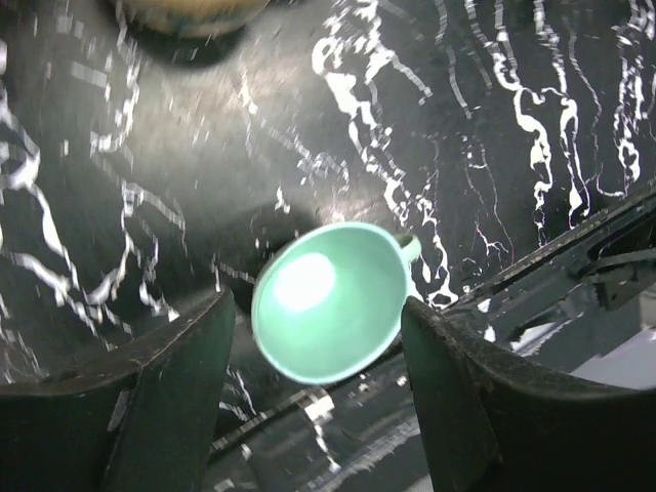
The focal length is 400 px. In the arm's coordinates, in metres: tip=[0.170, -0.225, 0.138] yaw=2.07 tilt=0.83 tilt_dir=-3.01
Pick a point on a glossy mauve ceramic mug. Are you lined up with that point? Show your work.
Glossy mauve ceramic mug: pixel (180, 17)
Going straight down, the gripper lands at: (275, 274)
Error right in the image ≈ -0.042 m
Error up in the image ≈ 0.117 m
Image right, in the arm's axes = (cos(yaw), sin(yaw)) = (cos(2.07), sin(2.07)) = (-0.479, 0.878)
Image up, in the arm's axes = (-sin(yaw), cos(yaw)) = (-0.878, -0.479)
Move = error right · image right + error up · image up = -0.042 · (-0.479, 0.878) + 0.117 · (-0.878, -0.479) = (-0.083, -0.093) m
Target = tip + move = (0.170, -0.225) + (-0.083, -0.093) = (0.087, -0.318) m
Length of the move = √((-0.083)² + (-0.093)²) = 0.125 m
Lined up (within 0.02 m)? 0.125 ≥ 0.02, so no
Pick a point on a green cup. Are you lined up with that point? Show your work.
Green cup: pixel (331, 294)
Going straight down, the gripper lands at: (275, 274)
Error right in the image ≈ 0.055 m
Error up in the image ≈ -0.027 m
Image right, in the arm's axes = (cos(yaw), sin(yaw)) = (cos(2.07), sin(2.07)) = (-0.479, 0.878)
Image up, in the arm's axes = (-sin(yaw), cos(yaw)) = (-0.878, -0.479)
Move = error right · image right + error up · image up = 0.055 · (-0.479, 0.878) + (-0.027) · (-0.878, -0.479) = (-0.003, 0.061) m
Target = tip + move = (0.170, -0.225) + (-0.003, 0.061) = (0.167, -0.164) m
Length of the move = √((-0.003)² + 0.061²) = 0.061 m
Lined up (within 0.02 m)? 0.061 ≥ 0.02, so no
